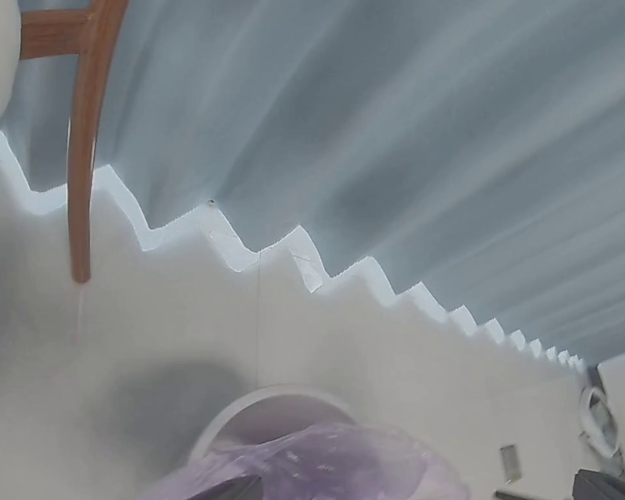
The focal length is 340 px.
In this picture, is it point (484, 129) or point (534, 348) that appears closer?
point (484, 129)

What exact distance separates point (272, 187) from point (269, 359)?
29.7cm

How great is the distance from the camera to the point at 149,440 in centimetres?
42.3

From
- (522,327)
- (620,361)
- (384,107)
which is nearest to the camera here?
(384,107)

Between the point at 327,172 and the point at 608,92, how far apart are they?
423mm

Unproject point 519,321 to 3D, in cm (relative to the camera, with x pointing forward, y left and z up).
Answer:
(101.6, -72.5, -23.9)

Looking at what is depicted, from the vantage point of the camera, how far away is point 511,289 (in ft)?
2.80

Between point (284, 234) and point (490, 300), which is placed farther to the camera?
point (490, 300)

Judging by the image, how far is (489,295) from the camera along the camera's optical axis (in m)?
0.88

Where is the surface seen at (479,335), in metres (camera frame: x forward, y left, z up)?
(1.021, -0.564, -0.284)

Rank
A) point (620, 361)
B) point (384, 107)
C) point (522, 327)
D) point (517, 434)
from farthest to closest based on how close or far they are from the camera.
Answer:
point (620, 361) > point (522, 327) > point (517, 434) > point (384, 107)

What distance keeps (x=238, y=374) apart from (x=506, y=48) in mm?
653

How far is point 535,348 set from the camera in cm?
122.0

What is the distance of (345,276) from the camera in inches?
32.35

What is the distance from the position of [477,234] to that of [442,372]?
1.333 feet

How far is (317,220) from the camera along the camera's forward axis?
71.2 cm

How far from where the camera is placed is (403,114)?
0.52 metres

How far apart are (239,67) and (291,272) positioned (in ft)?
1.42

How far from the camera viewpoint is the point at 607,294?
821mm

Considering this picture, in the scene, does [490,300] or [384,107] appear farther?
[490,300]

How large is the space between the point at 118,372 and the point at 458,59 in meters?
0.66

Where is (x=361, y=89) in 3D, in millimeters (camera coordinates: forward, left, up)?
(414, -53, 205)

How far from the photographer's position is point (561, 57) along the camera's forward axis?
363 mm
